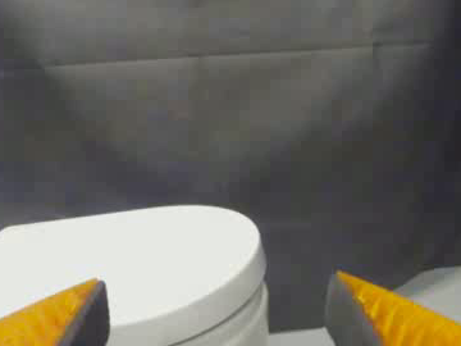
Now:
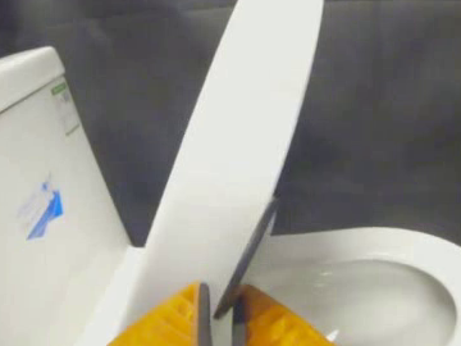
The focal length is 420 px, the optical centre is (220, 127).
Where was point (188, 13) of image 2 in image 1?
[52, 68]
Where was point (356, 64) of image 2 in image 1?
[180, 110]
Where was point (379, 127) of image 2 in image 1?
[204, 165]
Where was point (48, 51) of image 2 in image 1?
out of view
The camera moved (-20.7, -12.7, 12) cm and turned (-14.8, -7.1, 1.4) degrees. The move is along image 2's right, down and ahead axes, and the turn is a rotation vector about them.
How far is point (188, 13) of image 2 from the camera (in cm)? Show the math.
Same point in image 1: (52, 68)
Lens distortion: too large to triangulate
Depth: about 68.4 cm
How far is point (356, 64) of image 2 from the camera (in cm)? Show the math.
Same point in image 1: (180, 110)
Lens distortion: too large to triangulate
Depth: about 66.4 cm
